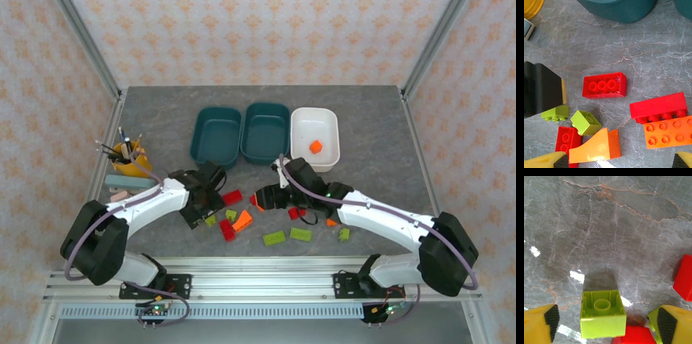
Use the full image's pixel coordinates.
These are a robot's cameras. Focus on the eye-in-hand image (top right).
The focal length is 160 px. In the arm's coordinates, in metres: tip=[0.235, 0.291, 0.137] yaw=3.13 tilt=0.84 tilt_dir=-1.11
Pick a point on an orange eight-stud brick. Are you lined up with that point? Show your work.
Orange eight-stud brick: pixel (673, 132)
Where the gripper would land, going straight down: (665, 151)
Error right in the picture ≈ 0.014 m
Error up in the picture ≈ 0.021 m
Picture right, in the arm's axes = (cos(yaw), sin(yaw)) = (cos(3.13), sin(3.13)) = (-1.000, 0.012)
Picture up, in the arm's axes = (-sin(yaw), cos(yaw)) = (-0.012, -1.000)
Move = error right · picture right + error up · picture up = 0.014 · (-1.000, 0.012) + 0.021 · (-0.012, -1.000) = (-0.014, -0.021) m
Target = tip + move = (0.235, 0.291) + (-0.014, -0.021) = (0.221, 0.270) m
Distance to move = √((-0.014)² + (-0.021)²) = 0.025 m
Lined up (within 0.02 m)? 0.025 ≥ 0.02, so no
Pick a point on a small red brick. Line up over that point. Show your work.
Small red brick: pixel (566, 138)
Where the gripper would land, going straight down: (665, 151)
Error right in the picture ≈ -0.142 m
Error up in the picture ≈ 0.015 m
Picture right, in the arm's axes = (cos(yaw), sin(yaw)) = (cos(3.13), sin(3.13)) = (-1.000, 0.012)
Picture up, in the arm's axes = (-sin(yaw), cos(yaw)) = (-0.012, -1.000)
Move = error right · picture right + error up · picture up = -0.142 · (-1.000, 0.012) + 0.015 · (-0.012, -1.000) = (0.142, -0.017) m
Target = tip + move = (0.235, 0.291) + (0.142, -0.017) = (0.377, 0.274) m
Distance to move = √(0.142² + (-0.017)²) = 0.143 m
Lined up already (within 0.02 m)? 0.143 ≥ 0.02, so no
